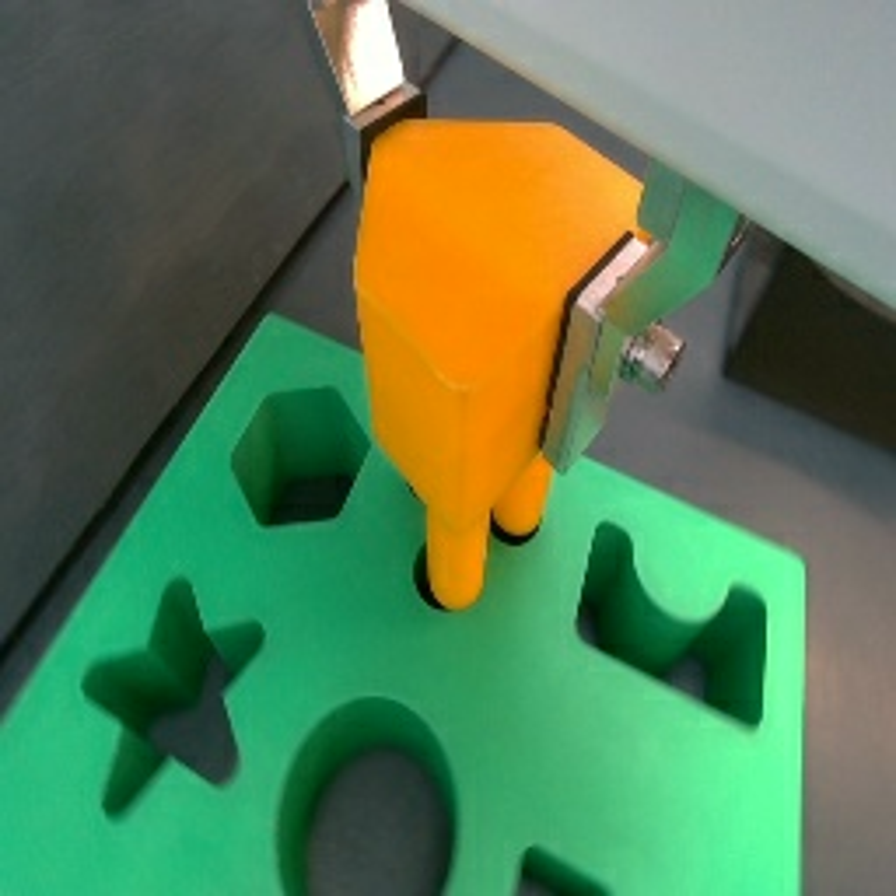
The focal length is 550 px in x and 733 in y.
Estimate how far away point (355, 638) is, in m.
0.18
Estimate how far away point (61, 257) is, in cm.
22.6
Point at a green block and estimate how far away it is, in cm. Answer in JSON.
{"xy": [267, 568], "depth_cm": 19.0}
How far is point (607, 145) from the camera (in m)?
0.39
